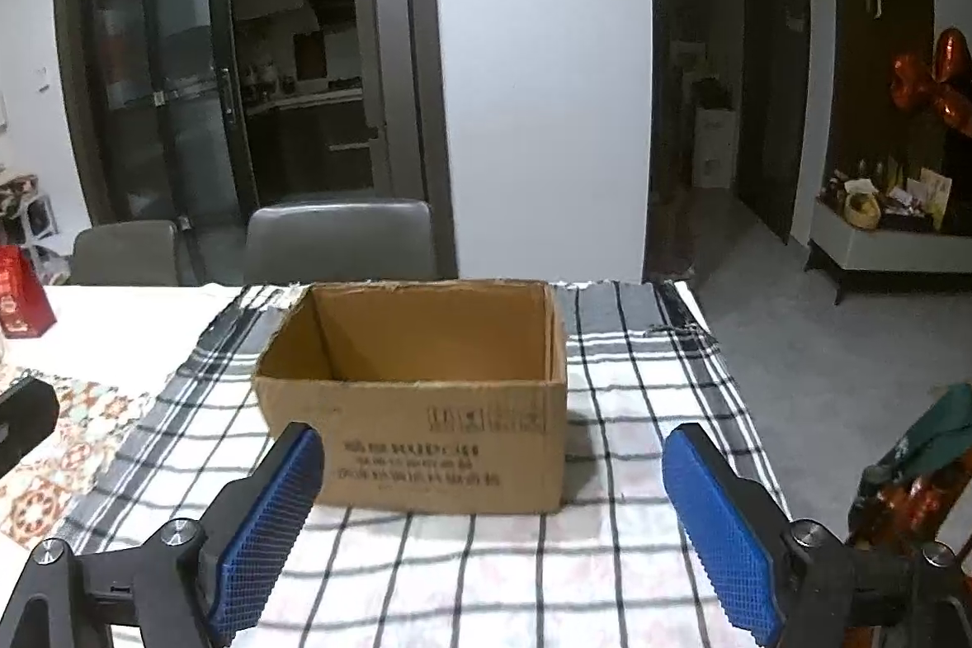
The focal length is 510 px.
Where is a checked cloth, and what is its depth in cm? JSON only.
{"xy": [487, 609], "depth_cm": 32.9}
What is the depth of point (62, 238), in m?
1.675
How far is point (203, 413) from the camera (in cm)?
53.1
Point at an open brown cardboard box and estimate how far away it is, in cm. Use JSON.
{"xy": [421, 428], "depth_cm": 35.5}
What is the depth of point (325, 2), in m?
3.214
